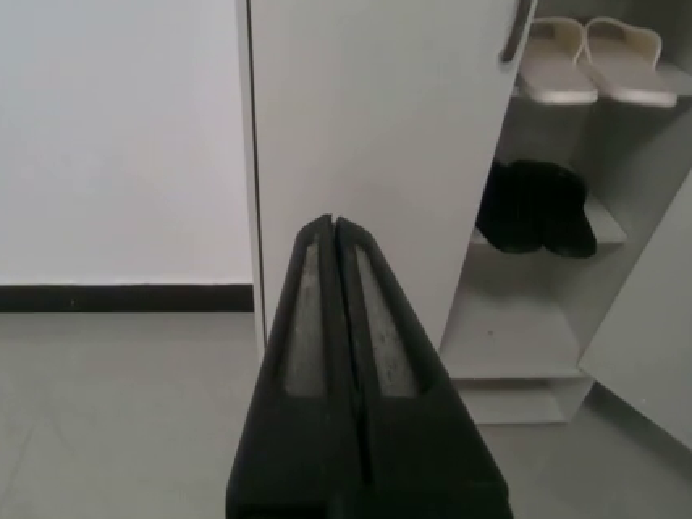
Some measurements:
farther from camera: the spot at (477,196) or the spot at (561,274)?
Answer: the spot at (561,274)
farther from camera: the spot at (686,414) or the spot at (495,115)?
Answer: the spot at (686,414)
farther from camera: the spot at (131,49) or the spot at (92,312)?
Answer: the spot at (92,312)
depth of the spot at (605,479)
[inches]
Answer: around 37.3 inches
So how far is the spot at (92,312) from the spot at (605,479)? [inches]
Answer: around 39.9 inches
